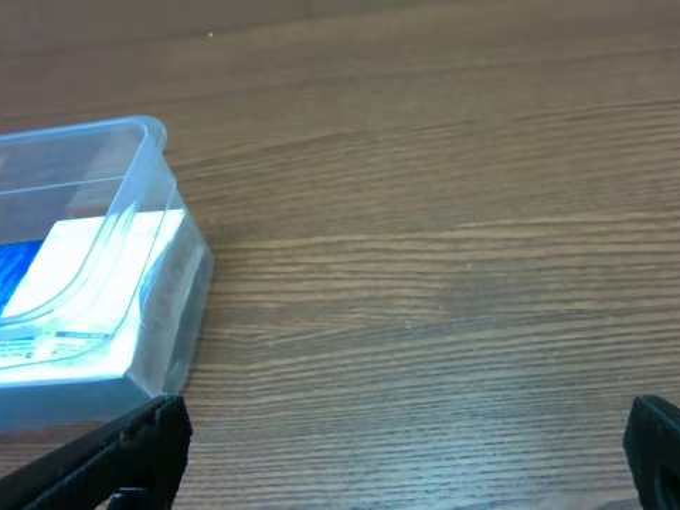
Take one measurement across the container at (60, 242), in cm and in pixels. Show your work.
Actual size: about 15.5 cm
Opposite edges: (53, 130), (91, 418)
Apparent size = sqrt((91 - 53)^2 + (418 - 130)^2) = 290 px
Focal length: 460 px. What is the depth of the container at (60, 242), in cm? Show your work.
Depth = focal length * actual size / apparent size = 460 * 15.5 / 290 = 24.6 cm
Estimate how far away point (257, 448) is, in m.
0.219
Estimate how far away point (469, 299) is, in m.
0.261
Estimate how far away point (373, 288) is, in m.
0.274
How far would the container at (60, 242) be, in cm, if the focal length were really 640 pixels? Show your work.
Depth = focal length * actual size / apparent size = 640 * 15.5 / 290 = 34.2 cm
